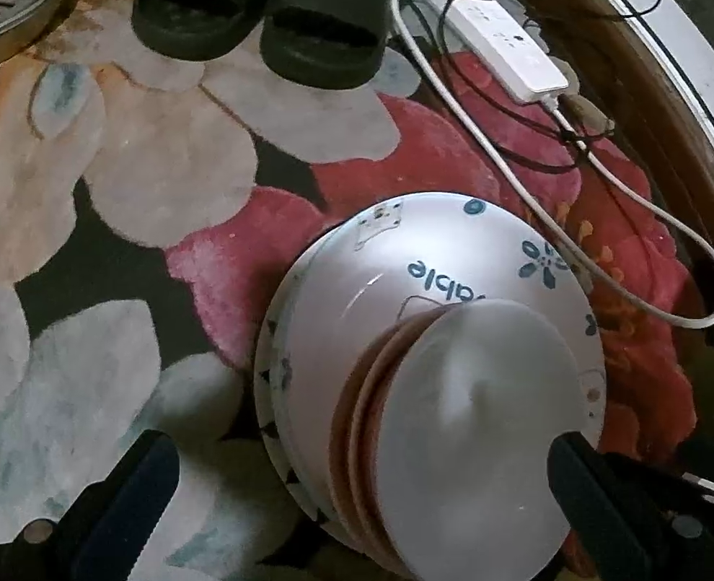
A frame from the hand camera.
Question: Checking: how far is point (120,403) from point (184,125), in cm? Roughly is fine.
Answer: approx. 17 cm

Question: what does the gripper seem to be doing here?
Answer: stacking or picking up dishes

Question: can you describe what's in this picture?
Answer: a stack of plates and bowls sits on a floral rug between two dark gripper fingers, with dark slippers and a white power strip with cables nearby.

